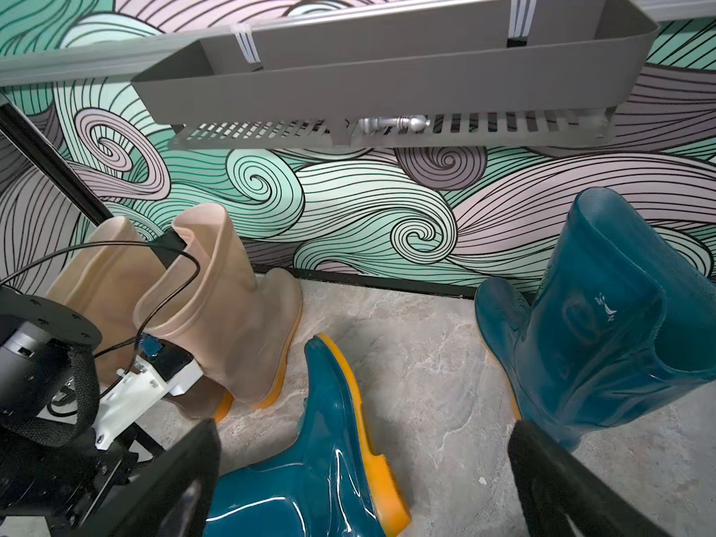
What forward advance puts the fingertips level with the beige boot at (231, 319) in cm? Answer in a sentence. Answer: Depth-wise, along the approach, the beige boot at (231, 319) lies in front of the fingers by 22.1 cm.
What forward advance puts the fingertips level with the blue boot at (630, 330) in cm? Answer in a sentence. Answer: Depth-wise, along the approach, the blue boot at (630, 330) lies in front of the fingers by 10.6 cm.
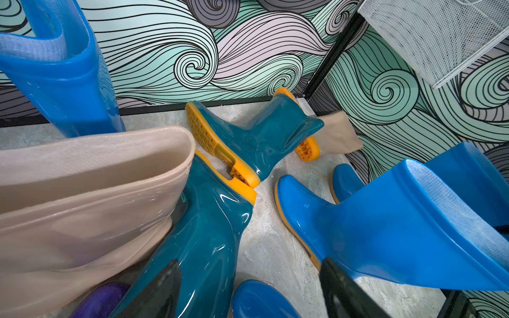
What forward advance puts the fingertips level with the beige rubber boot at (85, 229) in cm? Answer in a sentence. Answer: Depth-wise, along the approach, the beige rubber boot at (85, 229) lies in front of the fingers by 3.2 cm.
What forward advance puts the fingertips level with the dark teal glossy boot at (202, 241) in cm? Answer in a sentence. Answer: Depth-wise, along the approach, the dark teal glossy boot at (202, 241) lies in front of the fingers by 13.9 cm.
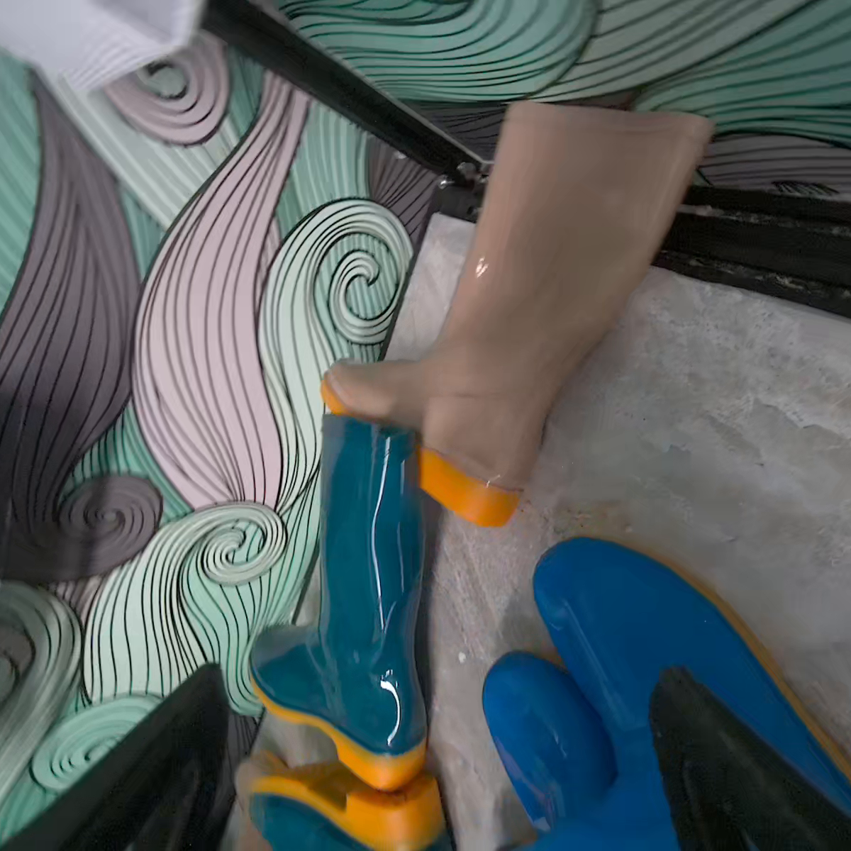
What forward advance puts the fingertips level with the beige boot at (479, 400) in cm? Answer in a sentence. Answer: Depth-wise, along the approach, the beige boot at (479, 400) lies in front of the fingers by 26.4 cm.
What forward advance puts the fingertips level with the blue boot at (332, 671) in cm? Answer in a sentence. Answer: Depth-wise, along the approach, the blue boot at (332, 671) lies in front of the fingers by 21.6 cm.
